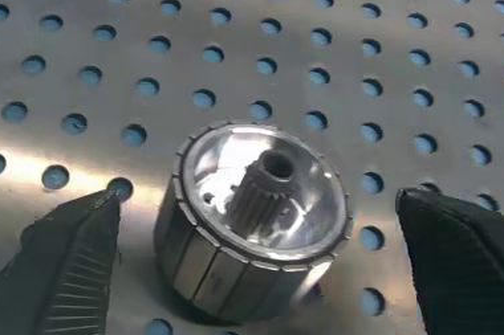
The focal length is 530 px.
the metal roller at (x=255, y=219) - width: 3.2 cm
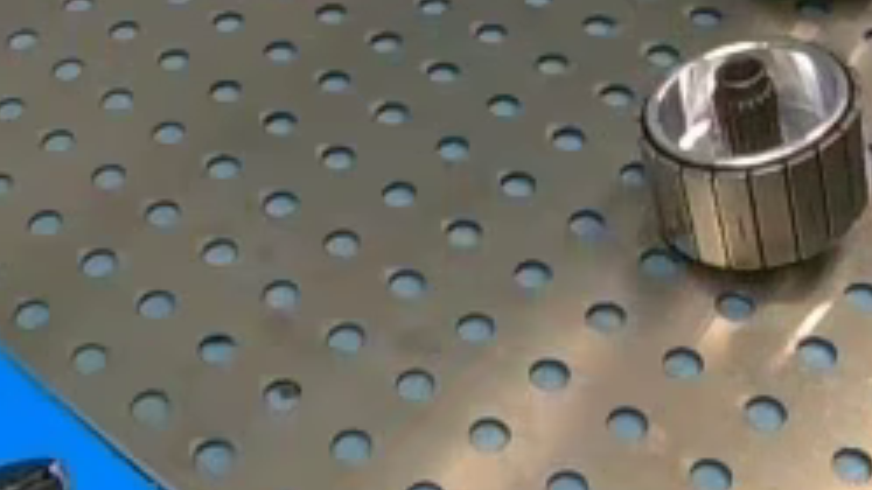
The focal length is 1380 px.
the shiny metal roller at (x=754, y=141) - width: 3.7 cm
